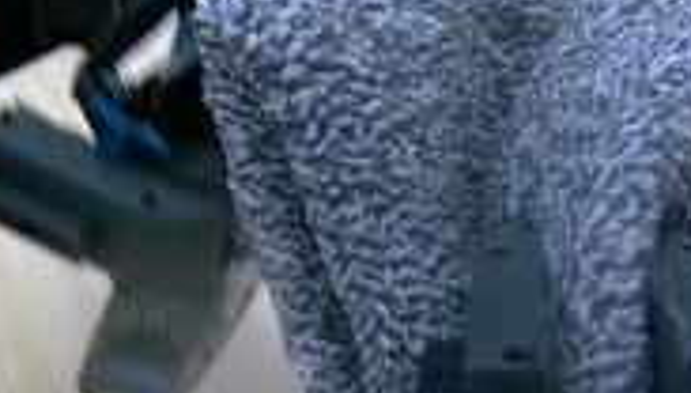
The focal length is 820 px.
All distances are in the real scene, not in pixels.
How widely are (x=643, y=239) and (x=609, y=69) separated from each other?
2.6 centimetres

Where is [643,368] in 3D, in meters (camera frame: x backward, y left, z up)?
(-0.084, -0.032, -0.019)

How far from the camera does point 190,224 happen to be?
141 millimetres

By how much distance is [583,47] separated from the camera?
10.9 centimetres

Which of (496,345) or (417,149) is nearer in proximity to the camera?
(496,345)

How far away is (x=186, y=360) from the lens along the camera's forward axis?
0.668ft

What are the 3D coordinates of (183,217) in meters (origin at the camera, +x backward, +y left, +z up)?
(-0.141, 0.025, -0.004)

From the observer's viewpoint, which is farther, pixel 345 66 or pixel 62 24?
pixel 62 24

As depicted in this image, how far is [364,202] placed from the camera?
0.113 metres

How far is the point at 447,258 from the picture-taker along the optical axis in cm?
11.1

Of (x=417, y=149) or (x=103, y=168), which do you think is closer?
(x=417, y=149)

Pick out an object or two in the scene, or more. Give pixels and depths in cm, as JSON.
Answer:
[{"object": "cloth", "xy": [549, 81], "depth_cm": 11.2}]

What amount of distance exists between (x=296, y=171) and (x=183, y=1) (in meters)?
0.074

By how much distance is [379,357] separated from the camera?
110 mm

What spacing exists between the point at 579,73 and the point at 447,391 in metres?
0.049

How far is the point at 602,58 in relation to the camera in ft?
0.348

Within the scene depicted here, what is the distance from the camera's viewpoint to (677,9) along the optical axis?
105mm

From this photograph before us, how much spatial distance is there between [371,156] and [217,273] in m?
0.054
